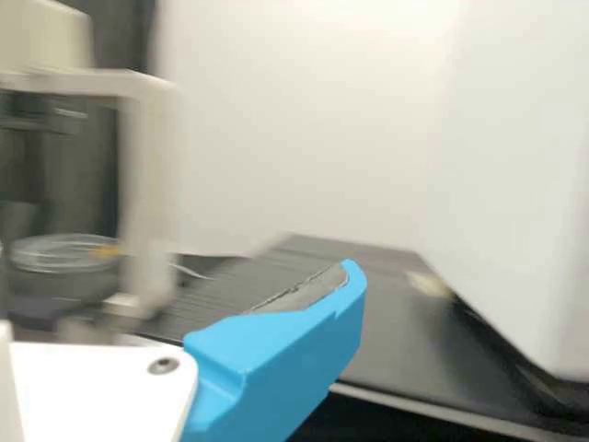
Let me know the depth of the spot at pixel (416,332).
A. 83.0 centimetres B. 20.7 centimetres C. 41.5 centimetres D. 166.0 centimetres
C.
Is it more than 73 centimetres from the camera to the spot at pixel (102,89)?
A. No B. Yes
A.
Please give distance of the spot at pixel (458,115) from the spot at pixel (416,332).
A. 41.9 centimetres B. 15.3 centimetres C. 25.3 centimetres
C.
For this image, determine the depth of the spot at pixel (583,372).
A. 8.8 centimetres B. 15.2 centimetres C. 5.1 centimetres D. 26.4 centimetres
D.
